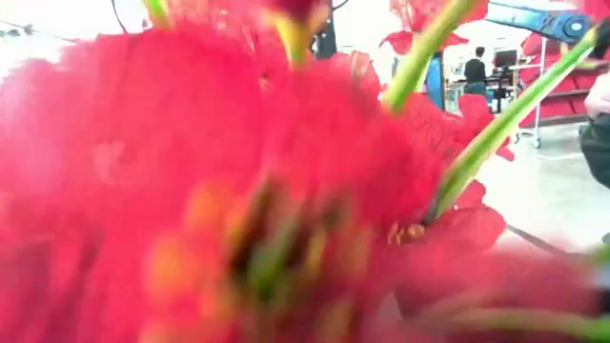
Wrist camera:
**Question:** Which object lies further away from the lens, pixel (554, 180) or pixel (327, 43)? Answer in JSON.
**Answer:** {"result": "pixel (554, 180)"}

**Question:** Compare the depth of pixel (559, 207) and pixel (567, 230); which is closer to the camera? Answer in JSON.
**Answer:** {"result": "pixel (567, 230)"}

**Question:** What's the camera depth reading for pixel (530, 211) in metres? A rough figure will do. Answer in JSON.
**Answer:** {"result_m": 2.6}

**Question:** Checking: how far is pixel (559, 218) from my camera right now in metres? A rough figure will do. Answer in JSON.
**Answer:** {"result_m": 2.4}

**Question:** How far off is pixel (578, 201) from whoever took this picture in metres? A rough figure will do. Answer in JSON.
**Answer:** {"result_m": 2.7}

